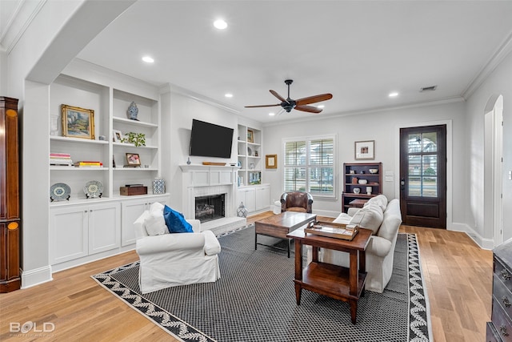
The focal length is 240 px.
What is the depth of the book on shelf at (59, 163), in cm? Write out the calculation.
Edge pixels: (49, 162), (73, 163)
Actual size ≈ 32.2 cm
Size in pixels = √((73 − 49)² + (163 − 162)²) = 24 px
Depth = focal length × actual size ÷ size in pixels = 240 × 32.2 ÷ 24 = 322.0 cm
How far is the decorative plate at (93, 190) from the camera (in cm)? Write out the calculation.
Edge pixels: (83, 189), (103, 189)
Actual size ≈ 30.2 cm
Size in pixels = 103 − 83 = 20 px
Depth = focal length × actual size ÷ size in pixels = 240 × 30.2 ÷ 20 = 362.4 cm
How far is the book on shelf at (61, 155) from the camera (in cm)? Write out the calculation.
Edge pixels: (49, 155), (70, 156)
Actual size ≈ 28.9 cm
Size in pixels = √((70 − 49)² + (156 − 155)²) = 21 px
Depth = focal length × actual size ÷ size in pixels = 240 × 28.9 ÷ 21 = 330.3 cm
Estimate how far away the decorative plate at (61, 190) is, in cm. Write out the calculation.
Edge pixels: (49, 191), (71, 191)
Actual size ≈ 29.5 cm
Size in pixels = 71 − 49 = 22 px
Depth = focal length × actual size ÷ size in pixels = 240 × 29.5 ÷ 22 = 321.8 cm
